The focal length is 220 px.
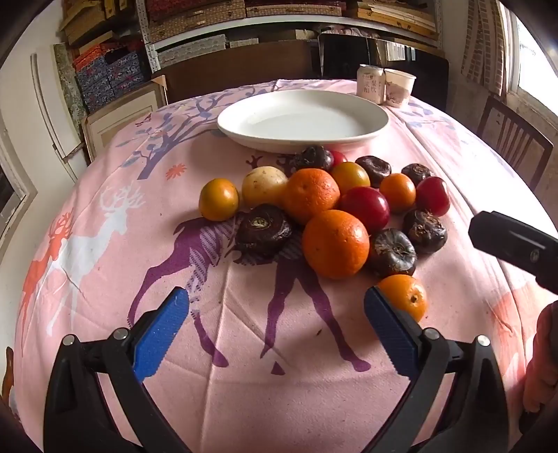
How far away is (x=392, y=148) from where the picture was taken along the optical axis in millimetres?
250

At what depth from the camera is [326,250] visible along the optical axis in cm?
12.3

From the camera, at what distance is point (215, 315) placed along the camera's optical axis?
13.3 cm

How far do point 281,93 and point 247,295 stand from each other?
38.0cm

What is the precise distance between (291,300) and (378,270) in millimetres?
61

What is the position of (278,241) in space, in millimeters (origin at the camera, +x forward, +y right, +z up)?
(148, 2, -8)

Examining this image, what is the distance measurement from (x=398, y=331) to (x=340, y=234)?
0.06 m

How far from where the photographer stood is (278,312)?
13.2cm

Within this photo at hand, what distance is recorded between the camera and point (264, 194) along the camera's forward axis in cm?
17.4

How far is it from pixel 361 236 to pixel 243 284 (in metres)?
0.09

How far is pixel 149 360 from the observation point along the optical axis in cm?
6.1

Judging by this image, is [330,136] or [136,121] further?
[136,121]

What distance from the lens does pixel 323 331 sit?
11.9cm

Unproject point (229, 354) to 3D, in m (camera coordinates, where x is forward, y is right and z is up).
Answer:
(0.114, -0.028, -0.077)

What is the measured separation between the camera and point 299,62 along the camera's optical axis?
89.6cm

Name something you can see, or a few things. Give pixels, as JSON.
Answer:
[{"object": "shallow white ceramic plate", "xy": [369, 131]}]

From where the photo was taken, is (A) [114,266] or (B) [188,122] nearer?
(A) [114,266]

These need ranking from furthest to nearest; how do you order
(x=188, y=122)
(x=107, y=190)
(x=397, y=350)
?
(x=188, y=122) → (x=107, y=190) → (x=397, y=350)
